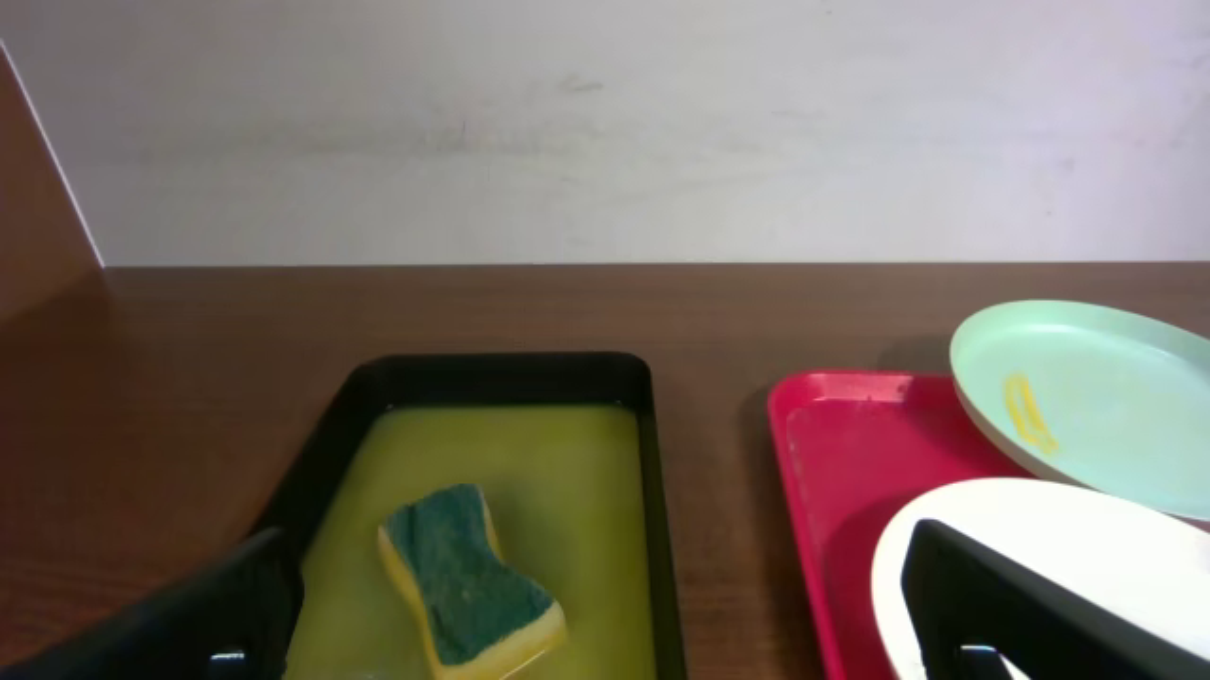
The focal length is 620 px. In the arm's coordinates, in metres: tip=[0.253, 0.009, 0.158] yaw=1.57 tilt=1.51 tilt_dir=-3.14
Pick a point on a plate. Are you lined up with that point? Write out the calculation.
Plate: at (1082, 376)
Spot straight below the gripper: below the picture
Offset right in the picture ≈ 0.312 m
Offset up in the picture ≈ 0.272 m
Picture right, in the arm's axes = (cos(yaw), sin(yaw)) = (cos(1.57), sin(1.57)) = (0.001, 1.000)
Picture up, in the arm's axes = (-sin(yaw), cos(yaw)) = (-1.000, 0.001)
Move = offset right × picture right + offset up × picture up = 0.312 × (0.001, 1.000) + 0.272 × (-1.000, 0.001) = (-0.272, 0.312) m
New position = tip + move = (0.253, 0.009) + (-0.272, 0.312) = (-0.019, 0.321) m
Distance to move = √((-0.272)² + 0.312²) = 0.414 m
Lined up (within 0.02 m)? 0.414 ≥ 0.02, so no
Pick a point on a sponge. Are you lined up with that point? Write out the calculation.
Sponge: at (488, 616)
Spot straight below the gripper: below the picture
Offset right in the picture ≈ -0.049 m
Offset up in the picture ≈ 0.093 m
Picture right, in the arm's axes = (cos(yaw), sin(yaw)) = (cos(1.57), sin(1.57)) = (0.001, 1.000)
Picture up, in the arm's axes = (-sin(yaw), cos(yaw)) = (-1.000, 0.001)
Move = offset right × picture right + offset up × picture up = -0.049 × (0.001, 1.000) + 0.093 × (-1.000, 0.001) = (-0.093, -0.049) m
New position = tip + move = (0.253, 0.009) + (-0.093, -0.049) = (0.160, -0.040) m
Distance to move = √((-0.093)² + (-0.049)²) = 0.105 m
Lined up (within 0.02 m)? 0.105 ≥ 0.02, so no
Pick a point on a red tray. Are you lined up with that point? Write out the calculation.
Red tray: at (880, 441)
Spot straight below the gripper: below the picture
Offset right in the picture ≈ 0.165 m
Offset up in the picture ≈ 0.230 m
Picture right, in the arm's axes = (cos(yaw), sin(yaw)) = (cos(1.57), sin(1.57)) = (0.001, 1.000)
Picture up, in the arm's axes = (-sin(yaw), cos(yaw)) = (-1.000, 0.001)
Move = offset right × picture right + offset up × picture up = 0.165 × (0.001, 1.000) + 0.230 × (-1.000, 0.001) = (-0.230, 0.165) m
New position = tip + move = (0.253, 0.009) + (-0.230, 0.165) = (0.023, 0.174) m
Distance to move = √((-0.230)² + 0.165²) = 0.283 m
Lined up (within 0.02 m)? 0.283 ≥ 0.02, so no
